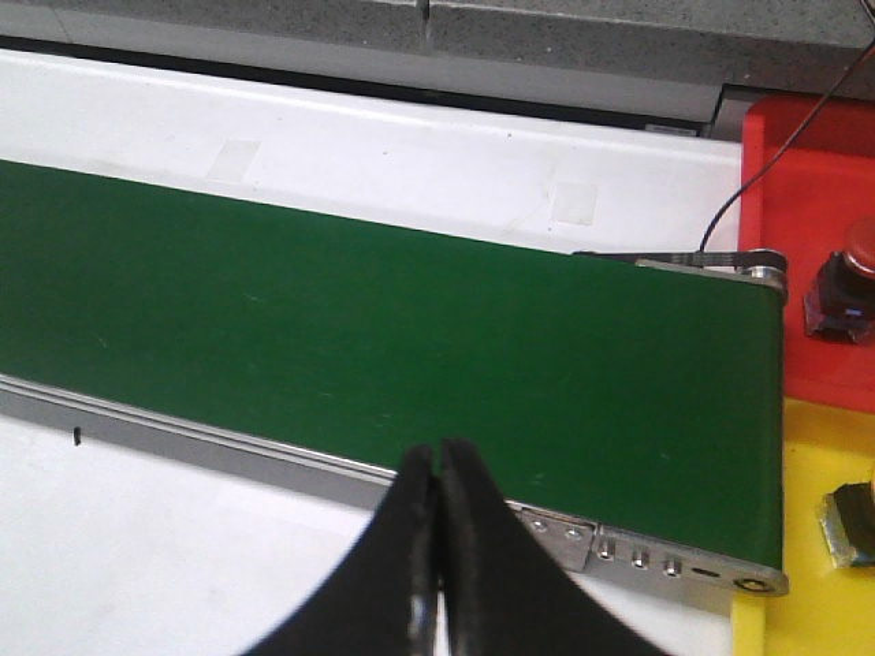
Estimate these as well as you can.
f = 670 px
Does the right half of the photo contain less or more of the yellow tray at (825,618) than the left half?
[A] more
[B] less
A
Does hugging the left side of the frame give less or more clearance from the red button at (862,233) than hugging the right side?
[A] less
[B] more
B
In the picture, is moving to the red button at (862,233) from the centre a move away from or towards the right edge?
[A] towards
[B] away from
A
